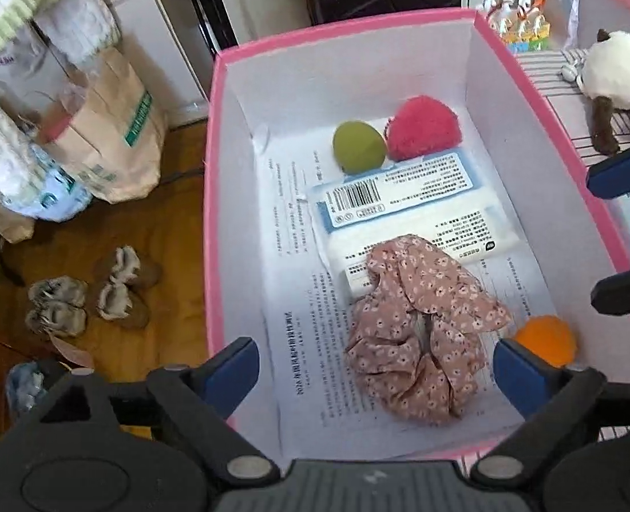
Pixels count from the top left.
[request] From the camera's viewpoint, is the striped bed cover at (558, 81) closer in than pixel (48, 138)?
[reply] yes
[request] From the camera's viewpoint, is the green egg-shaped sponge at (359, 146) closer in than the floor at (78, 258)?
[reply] yes
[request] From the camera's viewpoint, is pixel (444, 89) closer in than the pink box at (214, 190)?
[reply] no
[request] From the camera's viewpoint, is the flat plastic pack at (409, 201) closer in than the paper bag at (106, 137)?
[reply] yes
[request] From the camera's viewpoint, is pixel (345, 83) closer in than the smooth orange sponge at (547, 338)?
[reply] no
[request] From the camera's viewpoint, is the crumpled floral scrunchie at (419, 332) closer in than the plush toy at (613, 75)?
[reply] yes
